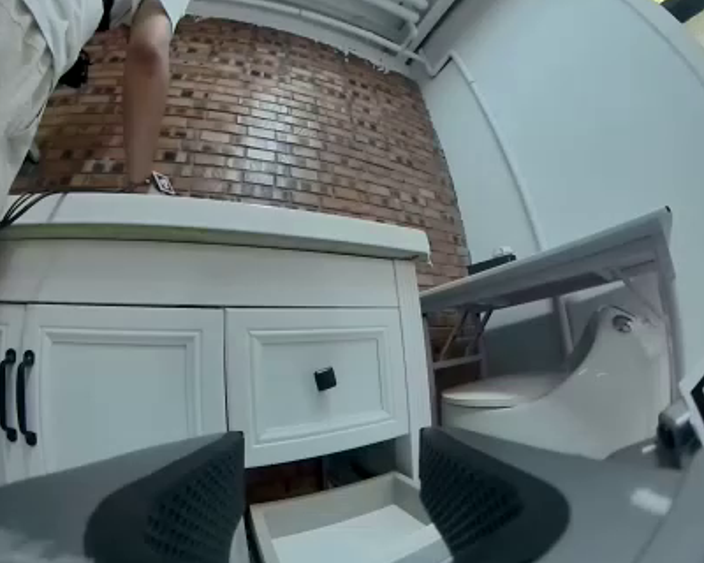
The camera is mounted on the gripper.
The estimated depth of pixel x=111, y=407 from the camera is twenty-four centimetres.
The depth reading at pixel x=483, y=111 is one hundred sixteen centimetres.
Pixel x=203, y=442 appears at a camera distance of seven centimetres.
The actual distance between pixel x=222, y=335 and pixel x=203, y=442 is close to twenty-eight centimetres.
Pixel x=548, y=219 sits ninety-four centimetres from the camera.
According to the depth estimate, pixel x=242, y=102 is ninety-three centimetres from the camera.
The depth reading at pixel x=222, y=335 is thirty-two centimetres.
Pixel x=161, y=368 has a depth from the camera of twenty-eight centimetres.
